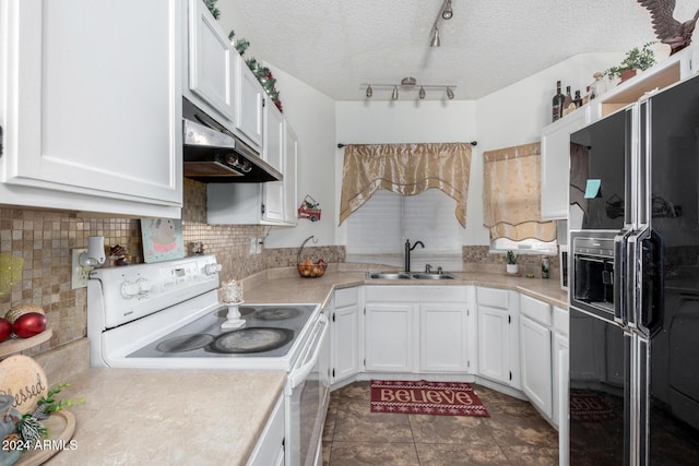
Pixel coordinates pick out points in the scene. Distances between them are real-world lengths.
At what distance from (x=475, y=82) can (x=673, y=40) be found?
5.70 ft

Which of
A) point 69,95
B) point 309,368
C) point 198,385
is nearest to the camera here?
point 69,95

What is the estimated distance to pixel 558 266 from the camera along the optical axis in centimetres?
276

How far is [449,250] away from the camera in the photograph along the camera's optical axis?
3.48 metres

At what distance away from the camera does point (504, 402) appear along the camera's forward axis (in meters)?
2.55

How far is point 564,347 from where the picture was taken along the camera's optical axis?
1.97 m

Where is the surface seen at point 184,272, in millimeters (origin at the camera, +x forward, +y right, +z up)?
(1442, -707, -168)

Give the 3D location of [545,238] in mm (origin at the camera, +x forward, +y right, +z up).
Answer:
(2873, 1669, -47)

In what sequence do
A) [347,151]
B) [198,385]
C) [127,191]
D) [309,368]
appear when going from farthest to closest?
[347,151] → [309,368] → [198,385] → [127,191]

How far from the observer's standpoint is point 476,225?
344 cm

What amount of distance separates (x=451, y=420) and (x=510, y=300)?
97 cm

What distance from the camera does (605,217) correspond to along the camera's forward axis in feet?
4.34

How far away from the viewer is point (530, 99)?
301cm

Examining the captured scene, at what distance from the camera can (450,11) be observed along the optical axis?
204 cm

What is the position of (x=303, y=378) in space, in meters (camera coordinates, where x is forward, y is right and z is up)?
(1.06, -0.15, -0.45)

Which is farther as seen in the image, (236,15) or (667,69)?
(236,15)

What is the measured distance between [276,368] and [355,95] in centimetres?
303

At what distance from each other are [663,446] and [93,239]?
188 cm

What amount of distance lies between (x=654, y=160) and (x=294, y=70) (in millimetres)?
2713

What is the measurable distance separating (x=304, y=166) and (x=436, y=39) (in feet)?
5.03

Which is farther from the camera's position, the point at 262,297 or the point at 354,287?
the point at 354,287

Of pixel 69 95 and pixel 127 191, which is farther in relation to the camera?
pixel 127 191

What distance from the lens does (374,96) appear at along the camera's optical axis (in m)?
3.42
